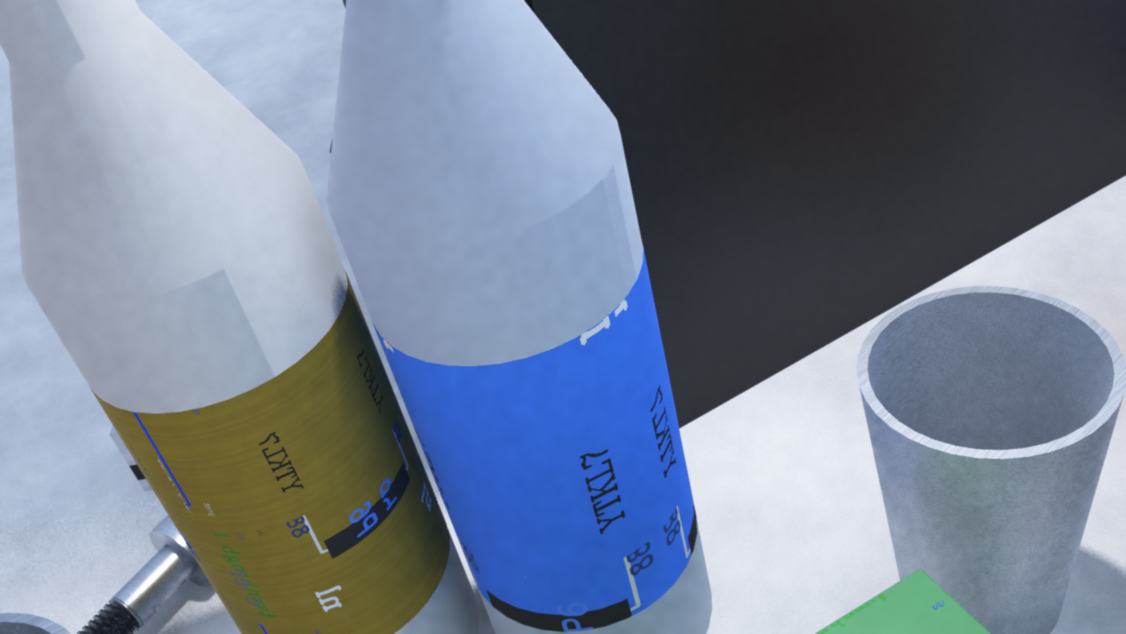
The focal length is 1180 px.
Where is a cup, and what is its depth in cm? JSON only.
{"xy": [991, 400], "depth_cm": 36.7}
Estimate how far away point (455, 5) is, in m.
0.256
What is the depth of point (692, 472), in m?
0.453
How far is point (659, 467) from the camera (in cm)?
33.8
